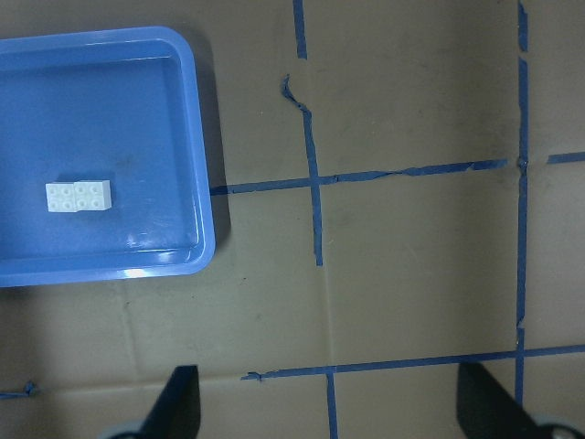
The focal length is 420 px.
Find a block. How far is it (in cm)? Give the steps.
Location: (59, 192)
Opposite edges: (47, 197), (75, 197)
Apparent size = 75 - 47 = 28 px
Real size ≈ 3.2 cm
Depth = focal length * real size / apparent size = 420 * 3.2 / 28 = 48.0 cm
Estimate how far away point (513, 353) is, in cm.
52.8
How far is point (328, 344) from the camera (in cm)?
52.6
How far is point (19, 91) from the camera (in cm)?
46.6
